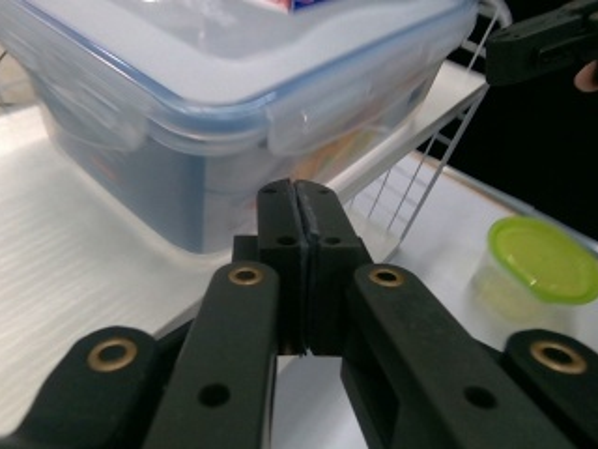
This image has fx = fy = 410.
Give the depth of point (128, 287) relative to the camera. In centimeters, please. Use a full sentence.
The distance from the camera to point (128, 287) comes out to 13.8 cm.

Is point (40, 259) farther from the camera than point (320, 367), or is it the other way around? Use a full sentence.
Of point (40, 259) and point (320, 367), the camera is farther from point (320, 367).

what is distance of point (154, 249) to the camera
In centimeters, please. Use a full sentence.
Relative to the camera, point (154, 249) sits at a depth of 15.1 cm.

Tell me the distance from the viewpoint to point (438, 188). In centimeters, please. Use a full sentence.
Relative to the camera, point (438, 188) sits at a depth of 55.9 cm.

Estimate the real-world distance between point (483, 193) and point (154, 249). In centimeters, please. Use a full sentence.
As the crow flies, point (483, 193) to point (154, 249) is 52.5 cm.

